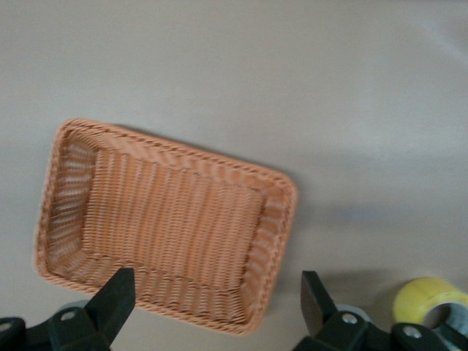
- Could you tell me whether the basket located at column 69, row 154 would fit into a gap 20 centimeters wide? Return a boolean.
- false
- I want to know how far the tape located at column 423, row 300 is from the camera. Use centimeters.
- 42.1 centimeters
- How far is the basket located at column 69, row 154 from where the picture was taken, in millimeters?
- 405 millimeters
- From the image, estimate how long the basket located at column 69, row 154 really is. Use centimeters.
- 34.4 centimeters
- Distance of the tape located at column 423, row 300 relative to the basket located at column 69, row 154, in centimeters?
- 56.5 centimeters
